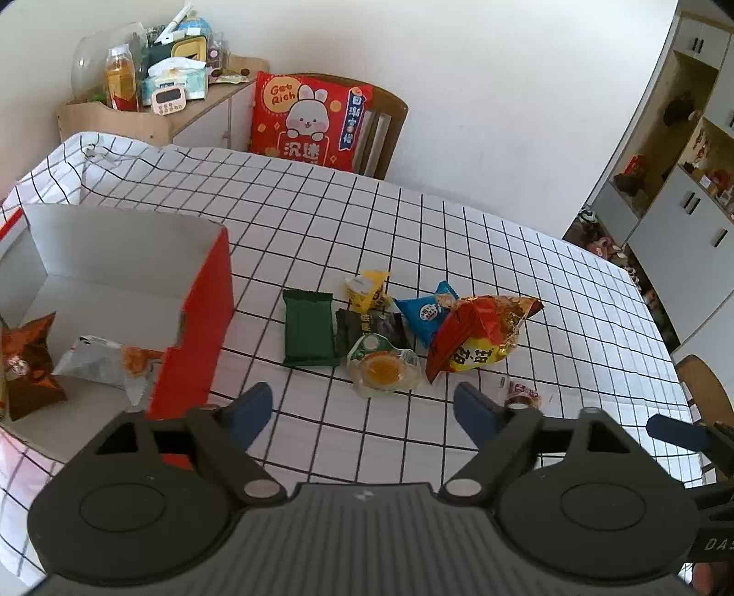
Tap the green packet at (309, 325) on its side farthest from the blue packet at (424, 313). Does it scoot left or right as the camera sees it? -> right
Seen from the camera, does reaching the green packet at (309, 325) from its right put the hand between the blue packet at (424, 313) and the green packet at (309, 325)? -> yes
